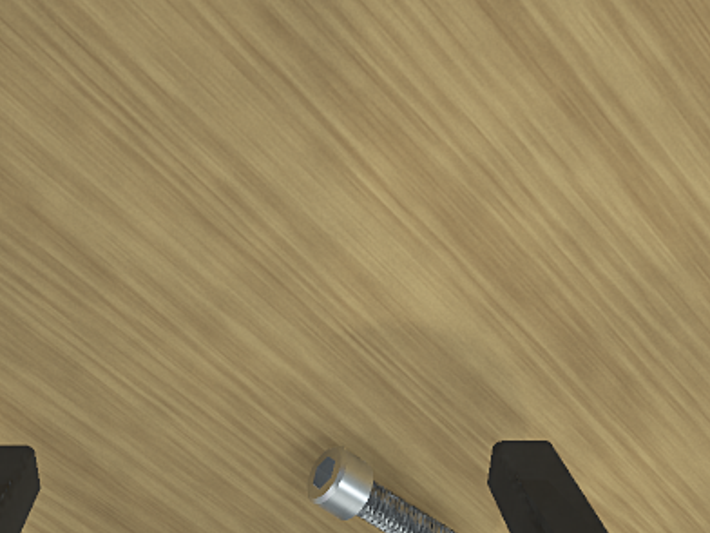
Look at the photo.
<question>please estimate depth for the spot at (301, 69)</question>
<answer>approximately 15.8 cm</answer>
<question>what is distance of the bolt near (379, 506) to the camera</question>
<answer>approximately 20.2 cm</answer>
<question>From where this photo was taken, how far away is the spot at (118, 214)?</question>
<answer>approximately 16.6 cm</answer>
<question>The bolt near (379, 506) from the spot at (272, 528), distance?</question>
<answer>approximately 4.1 cm</answer>
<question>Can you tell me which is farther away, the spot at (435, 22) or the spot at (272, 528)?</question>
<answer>the spot at (272, 528)</answer>
